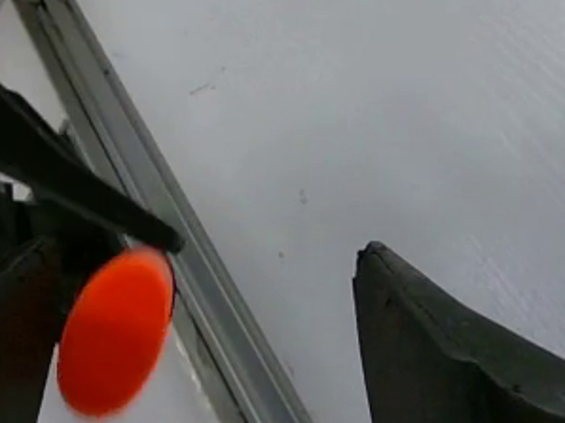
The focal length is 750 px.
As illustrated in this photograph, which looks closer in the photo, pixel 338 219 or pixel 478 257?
pixel 478 257

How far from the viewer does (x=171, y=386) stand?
0.539 metres

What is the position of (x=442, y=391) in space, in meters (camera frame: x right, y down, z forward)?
(0.018, 0.020, 0.087)

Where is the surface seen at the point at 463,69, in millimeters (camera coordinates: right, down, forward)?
(91, -72, 378)

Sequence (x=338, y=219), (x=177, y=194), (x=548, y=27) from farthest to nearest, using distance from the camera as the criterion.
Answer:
(x=177, y=194)
(x=338, y=219)
(x=548, y=27)

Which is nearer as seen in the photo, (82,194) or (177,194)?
(82,194)

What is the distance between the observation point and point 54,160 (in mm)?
174

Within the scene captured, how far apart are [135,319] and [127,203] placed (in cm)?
3.7

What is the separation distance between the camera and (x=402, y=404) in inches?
4.25

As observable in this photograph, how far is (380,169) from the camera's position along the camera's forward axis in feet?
1.360

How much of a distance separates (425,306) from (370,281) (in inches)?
0.92

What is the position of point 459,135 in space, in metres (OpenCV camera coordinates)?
(0.089, -0.039, 0.379)

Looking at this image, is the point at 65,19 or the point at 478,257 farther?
the point at 65,19

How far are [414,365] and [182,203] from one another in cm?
44.8

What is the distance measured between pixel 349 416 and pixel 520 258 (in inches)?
5.43

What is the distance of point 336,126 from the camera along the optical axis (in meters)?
0.436

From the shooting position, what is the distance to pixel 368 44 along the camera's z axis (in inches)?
16.55

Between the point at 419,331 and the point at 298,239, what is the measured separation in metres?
0.360

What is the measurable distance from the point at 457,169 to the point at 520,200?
3.7cm

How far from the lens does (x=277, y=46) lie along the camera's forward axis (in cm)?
47.1

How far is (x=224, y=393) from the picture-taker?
50.6cm

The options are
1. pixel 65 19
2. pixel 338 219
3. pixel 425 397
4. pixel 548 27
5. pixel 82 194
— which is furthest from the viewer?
pixel 65 19

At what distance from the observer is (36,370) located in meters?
0.128
